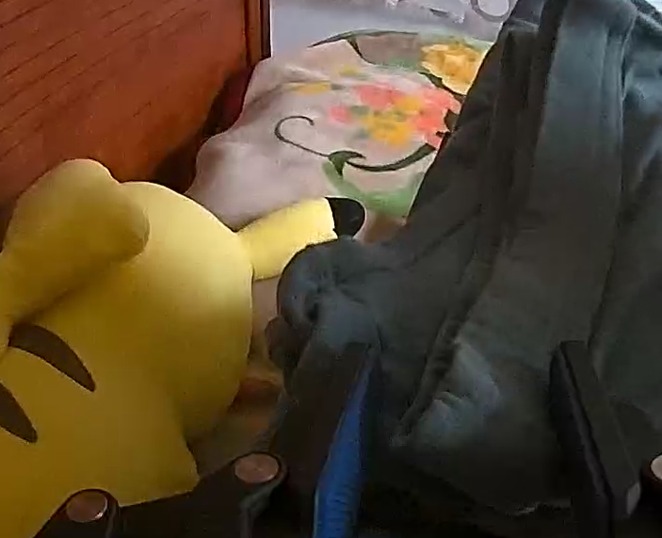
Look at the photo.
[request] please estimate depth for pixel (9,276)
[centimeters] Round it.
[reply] The camera is 33 centimeters from pixel (9,276).
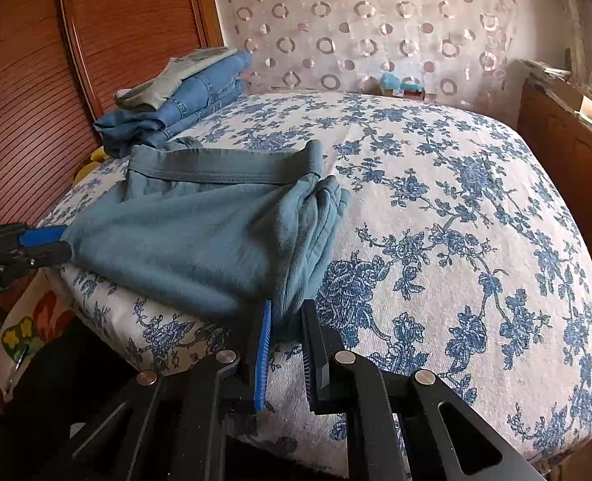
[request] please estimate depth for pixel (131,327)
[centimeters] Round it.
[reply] The camera is 15 centimeters from pixel (131,327).
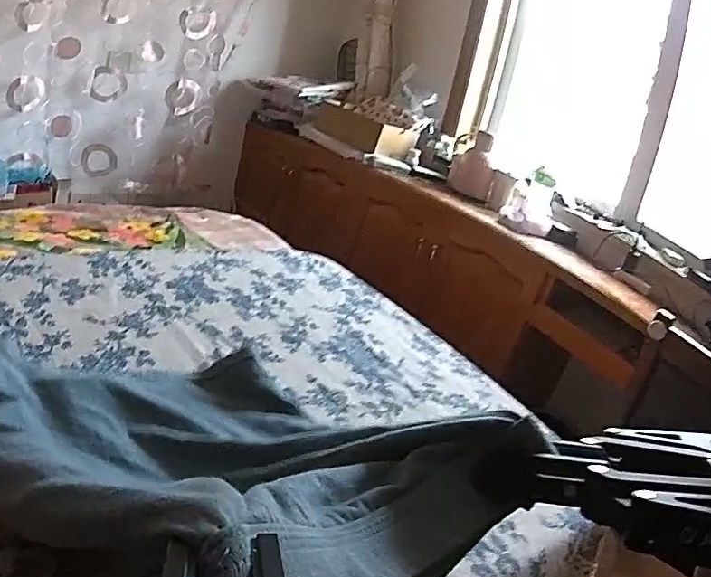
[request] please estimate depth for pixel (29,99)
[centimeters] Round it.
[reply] The camera is 170 centimeters from pixel (29,99).
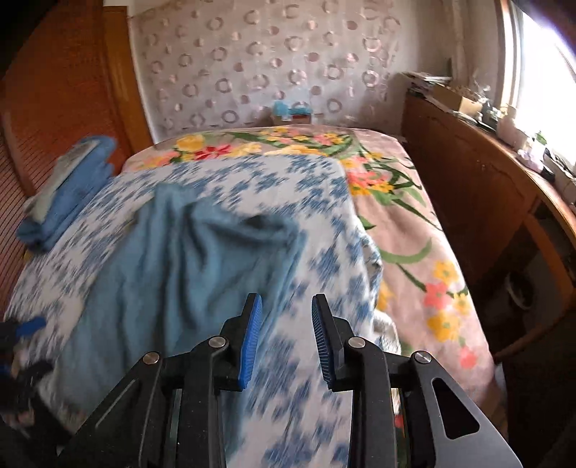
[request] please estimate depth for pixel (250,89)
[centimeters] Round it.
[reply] The camera is 154 centimeters from pixel (250,89).
